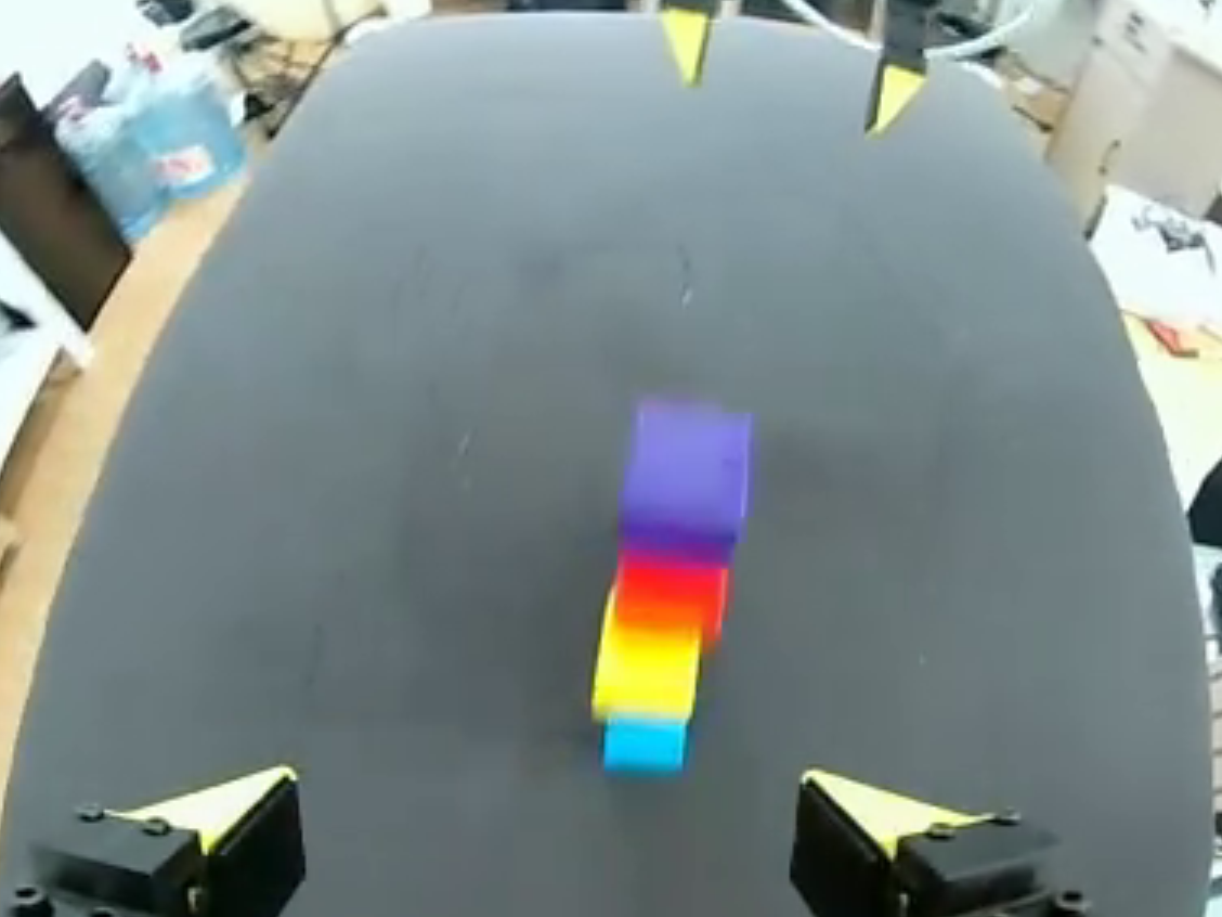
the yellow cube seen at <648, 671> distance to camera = 205 millimetres
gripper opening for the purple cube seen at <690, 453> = 34 millimetres
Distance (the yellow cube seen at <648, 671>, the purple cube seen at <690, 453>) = 67 millimetres
